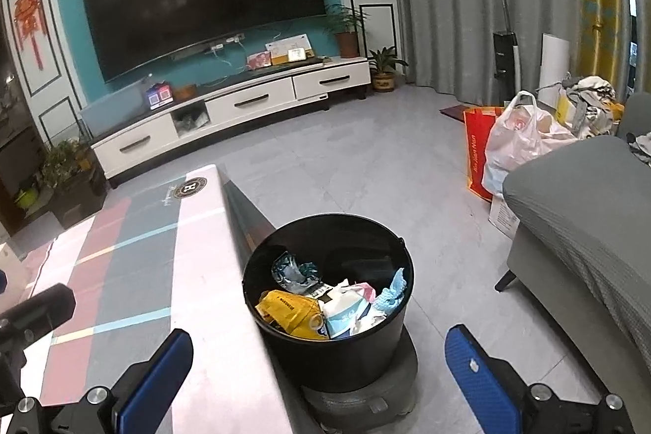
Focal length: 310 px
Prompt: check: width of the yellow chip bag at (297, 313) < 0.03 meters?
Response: No

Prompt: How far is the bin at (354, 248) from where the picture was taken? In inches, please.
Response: Roughly 18.7 inches from the viewpoint.

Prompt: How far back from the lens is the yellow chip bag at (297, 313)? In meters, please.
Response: Around 0.328 meters.

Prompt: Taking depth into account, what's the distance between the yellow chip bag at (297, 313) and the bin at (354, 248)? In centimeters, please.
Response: Straight line: 18.1 centimeters.

